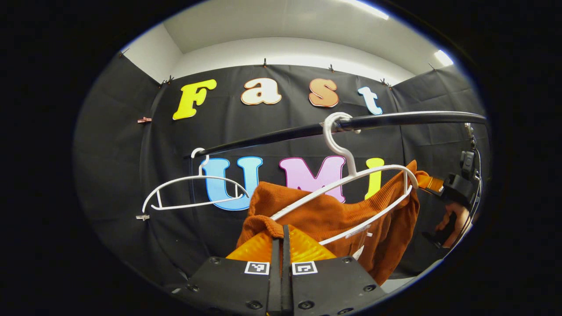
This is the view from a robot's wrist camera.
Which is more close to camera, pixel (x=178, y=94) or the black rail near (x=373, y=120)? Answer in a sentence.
That would be the black rail near (x=373, y=120).
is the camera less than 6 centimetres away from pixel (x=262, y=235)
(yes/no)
No.
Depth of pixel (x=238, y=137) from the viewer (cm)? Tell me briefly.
70.9 centimetres.
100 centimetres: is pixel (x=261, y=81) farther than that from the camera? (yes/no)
No.
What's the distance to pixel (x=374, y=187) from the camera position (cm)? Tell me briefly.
Close to 70.1 centimetres.
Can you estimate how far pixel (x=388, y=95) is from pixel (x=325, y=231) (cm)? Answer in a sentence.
It's about 134.6 centimetres.
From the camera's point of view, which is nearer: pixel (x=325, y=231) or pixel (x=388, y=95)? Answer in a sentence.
That would be pixel (x=325, y=231).
